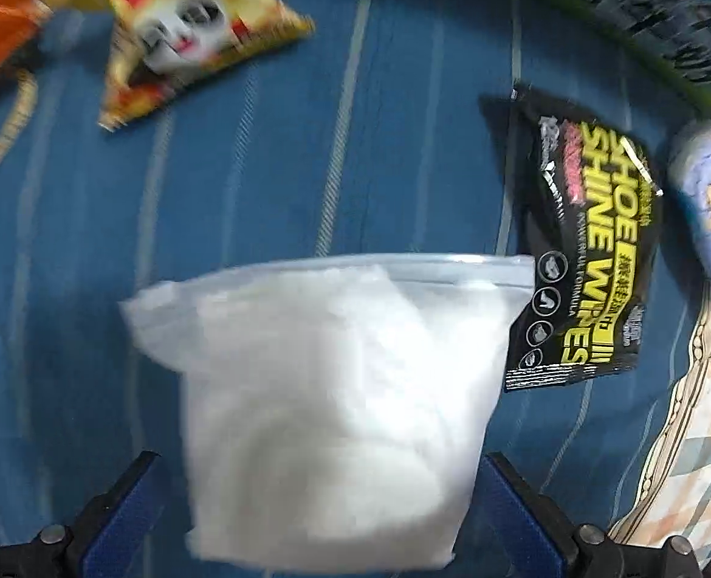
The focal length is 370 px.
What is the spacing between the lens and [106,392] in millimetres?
97

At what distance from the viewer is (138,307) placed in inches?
3.69

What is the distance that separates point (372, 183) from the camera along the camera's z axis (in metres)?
0.100

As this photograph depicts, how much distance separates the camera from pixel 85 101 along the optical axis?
0.279 feet

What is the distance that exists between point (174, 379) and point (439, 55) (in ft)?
0.419

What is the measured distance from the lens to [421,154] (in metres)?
0.100

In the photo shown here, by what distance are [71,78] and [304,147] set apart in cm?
8.6

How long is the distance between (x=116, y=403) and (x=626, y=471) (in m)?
0.215

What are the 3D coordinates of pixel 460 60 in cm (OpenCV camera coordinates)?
(3.3, -7.2, 9.7)

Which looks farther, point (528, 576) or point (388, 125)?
point (388, 125)

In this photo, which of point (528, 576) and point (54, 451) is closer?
point (528, 576)

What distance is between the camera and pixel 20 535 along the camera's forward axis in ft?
0.305

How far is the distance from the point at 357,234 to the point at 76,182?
0.087 m

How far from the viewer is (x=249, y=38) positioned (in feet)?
0.278

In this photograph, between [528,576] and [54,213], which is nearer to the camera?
[528,576]

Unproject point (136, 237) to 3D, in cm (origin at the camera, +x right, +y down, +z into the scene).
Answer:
(-6.1, -1.7, 9.3)

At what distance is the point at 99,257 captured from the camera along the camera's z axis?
9.2 centimetres
